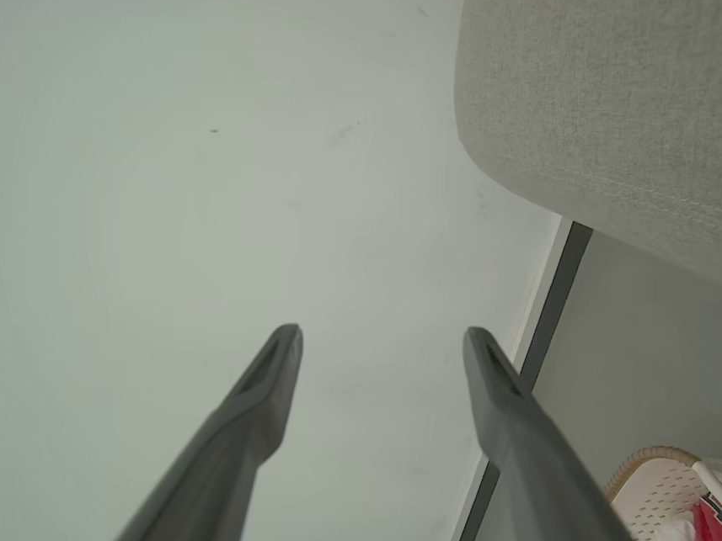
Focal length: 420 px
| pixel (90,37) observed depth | 47 cm |
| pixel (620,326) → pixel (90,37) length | 76 cm |
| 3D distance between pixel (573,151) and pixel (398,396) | 59 cm |
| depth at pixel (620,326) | 56 cm |
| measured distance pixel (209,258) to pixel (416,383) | 40 cm |
